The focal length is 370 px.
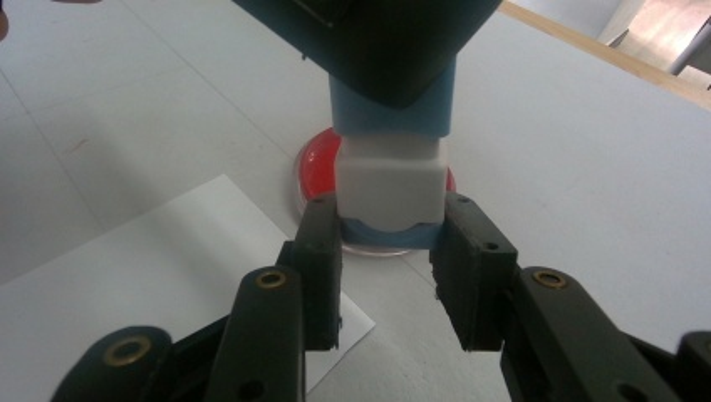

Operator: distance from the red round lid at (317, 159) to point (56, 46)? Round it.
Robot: Somewhere around 20 cm.
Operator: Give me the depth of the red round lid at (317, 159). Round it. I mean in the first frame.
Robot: Roughly 18 cm.
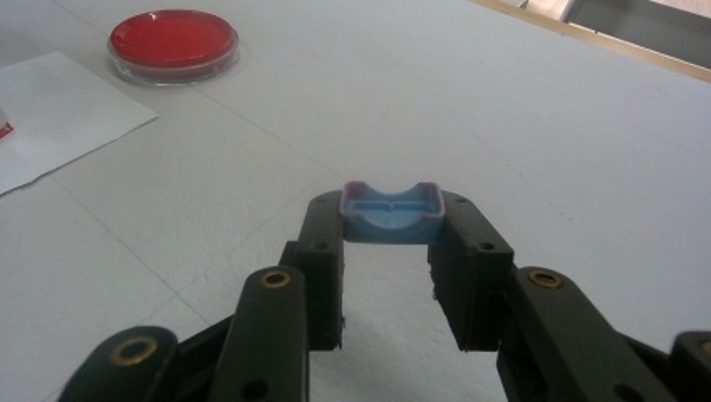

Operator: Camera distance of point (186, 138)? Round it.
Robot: Roughly 20 cm.
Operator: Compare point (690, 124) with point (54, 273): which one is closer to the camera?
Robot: Point (54, 273), I think.
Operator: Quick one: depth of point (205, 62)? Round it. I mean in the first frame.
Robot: Looks like 24 cm.
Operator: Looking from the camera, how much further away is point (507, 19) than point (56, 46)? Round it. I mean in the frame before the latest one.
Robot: Approximately 12 cm.
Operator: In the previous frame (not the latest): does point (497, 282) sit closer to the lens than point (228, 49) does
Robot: yep
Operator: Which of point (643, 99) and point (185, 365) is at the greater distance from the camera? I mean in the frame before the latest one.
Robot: Point (643, 99) is deeper.
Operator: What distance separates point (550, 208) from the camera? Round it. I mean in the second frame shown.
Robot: The depth is 19 cm.
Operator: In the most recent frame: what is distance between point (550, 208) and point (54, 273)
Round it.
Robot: ~22 cm
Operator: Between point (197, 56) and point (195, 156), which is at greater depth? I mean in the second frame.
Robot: Point (197, 56) is deeper.
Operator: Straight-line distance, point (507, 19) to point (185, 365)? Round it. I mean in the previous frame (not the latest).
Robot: 40 cm or so.
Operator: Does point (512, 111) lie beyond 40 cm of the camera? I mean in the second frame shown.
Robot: nope
